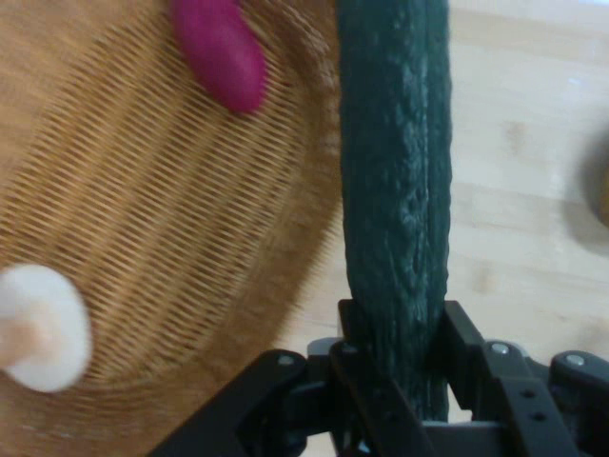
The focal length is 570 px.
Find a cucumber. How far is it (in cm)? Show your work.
Location: (395, 190)
Edges: (343, 211), (450, 208)
Apparent span = √((450 − 343)² + (211 − 208)²) = 107 px
True span ≈ 2.8 cm
Distance from the camera = focal length × true span / apparent span = 570 × 2.8 / 107 = 14.9 cm
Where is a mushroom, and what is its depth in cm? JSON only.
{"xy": [38, 328], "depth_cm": 36.3}
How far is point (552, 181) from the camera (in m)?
0.39
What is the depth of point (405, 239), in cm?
14.9
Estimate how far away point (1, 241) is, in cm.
38.3
